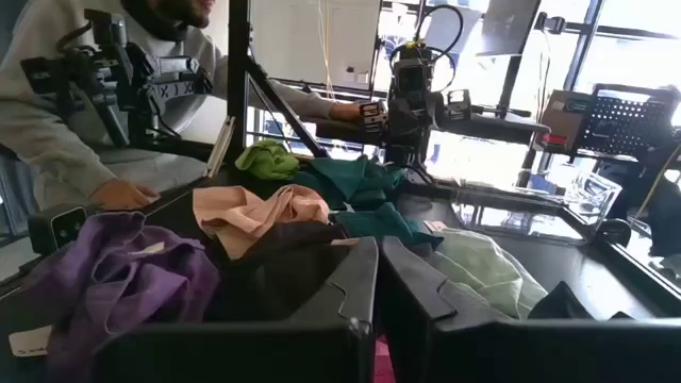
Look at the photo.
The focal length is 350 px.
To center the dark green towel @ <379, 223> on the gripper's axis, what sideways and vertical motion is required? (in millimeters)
32 mm right; 146 mm down

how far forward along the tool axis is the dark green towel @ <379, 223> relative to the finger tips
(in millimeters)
324 mm

